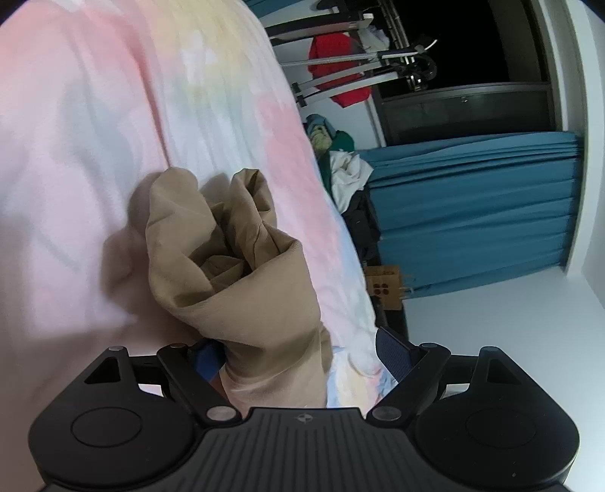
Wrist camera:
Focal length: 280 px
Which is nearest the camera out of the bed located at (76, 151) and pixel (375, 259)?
the bed located at (76, 151)
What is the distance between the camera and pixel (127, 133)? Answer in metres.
0.15 metres
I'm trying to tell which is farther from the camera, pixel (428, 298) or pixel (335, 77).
pixel (428, 298)
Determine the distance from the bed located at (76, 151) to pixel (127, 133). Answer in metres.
0.05 metres
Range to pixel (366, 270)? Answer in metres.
2.11 metres
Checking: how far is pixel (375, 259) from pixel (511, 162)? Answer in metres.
1.27 metres
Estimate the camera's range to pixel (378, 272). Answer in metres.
2.03 metres
